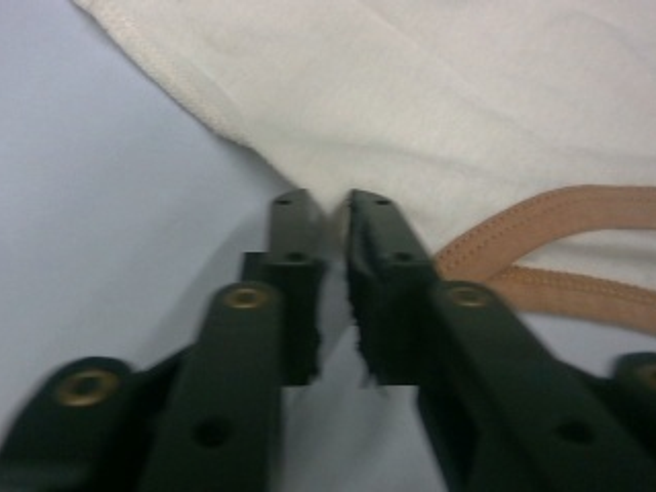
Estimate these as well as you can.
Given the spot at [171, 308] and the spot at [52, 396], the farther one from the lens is the spot at [171, 308].
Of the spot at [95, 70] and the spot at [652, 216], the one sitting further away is the spot at [652, 216].
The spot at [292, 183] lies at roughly 11.9 cm from the camera.
